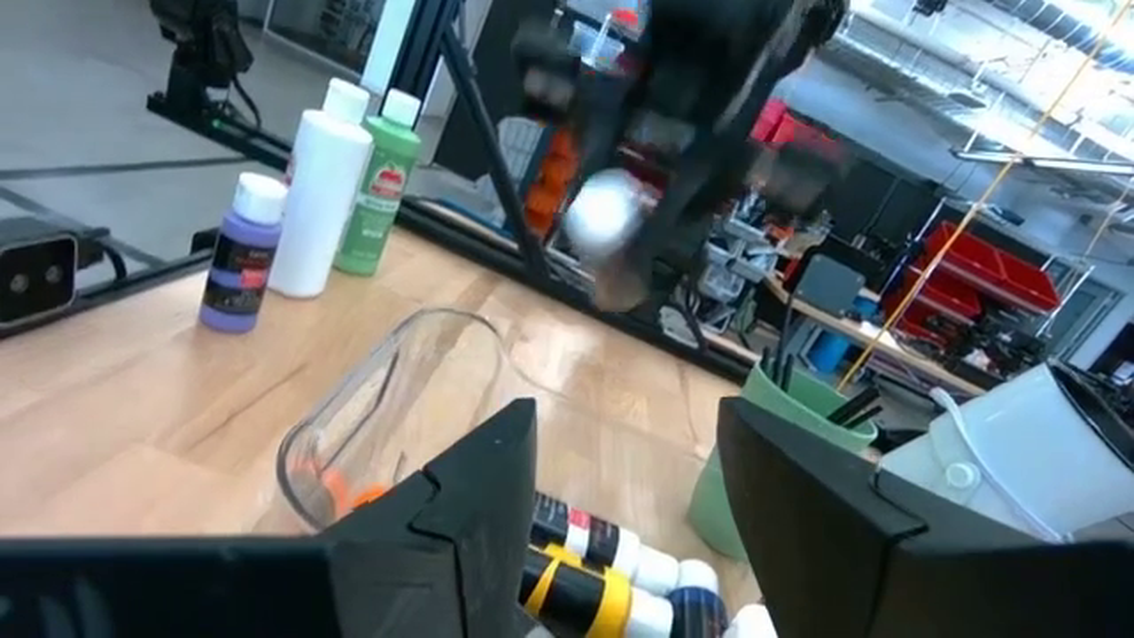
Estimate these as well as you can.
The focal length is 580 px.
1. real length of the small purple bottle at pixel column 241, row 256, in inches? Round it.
It measures roughly 4 in.
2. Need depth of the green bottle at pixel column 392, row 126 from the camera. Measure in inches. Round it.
Around 19 in.
